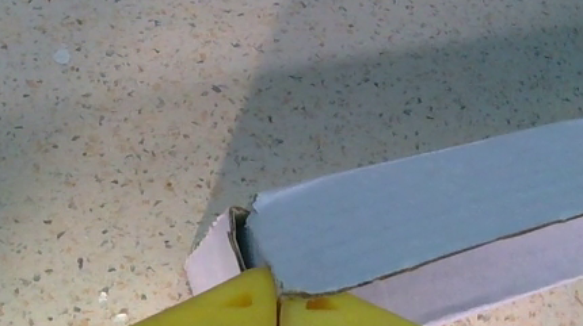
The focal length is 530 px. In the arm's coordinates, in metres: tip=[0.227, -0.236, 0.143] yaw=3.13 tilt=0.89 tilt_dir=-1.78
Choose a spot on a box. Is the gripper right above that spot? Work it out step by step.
Box: pixel (475, 208)
Going straight down, the gripper lands at: (202, 320)
Error right in the image ≈ 0.043 m
Error up in the image ≈ 0.020 m
Image right, in the arm's axes = (cos(yaw), sin(yaw)) = (cos(3.13), sin(3.13)) = (-1.000, 0.012)
Image up, in the arm's axes = (-sin(yaw), cos(yaw)) = (-0.012, -1.000)
Move = error right * image right + error up * image up = 0.043 * (-1.000, 0.012) + 0.020 * (-0.012, -1.000) = (-0.043, -0.019) m
Target = tip + move = (0.227, -0.236) + (-0.043, -0.019) = (0.184, -0.255) m
Length of the move = sqrt((-0.043)^2 + (-0.019)^2) = 0.047 m
Lined up (within 0.02 m)? 0.047 >= 0.02, so no
